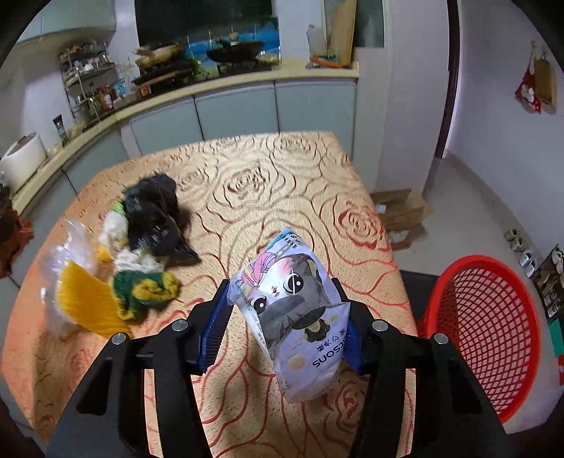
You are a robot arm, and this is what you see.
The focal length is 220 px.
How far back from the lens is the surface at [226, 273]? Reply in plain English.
Approximately 19.7 centimetres.
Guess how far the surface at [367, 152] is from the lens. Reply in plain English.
Roughly 90.5 centimetres.
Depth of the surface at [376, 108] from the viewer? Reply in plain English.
Roughly 71.2 centimetres from the viewpoint.
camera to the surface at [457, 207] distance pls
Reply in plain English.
Its depth is about 118.2 centimetres.
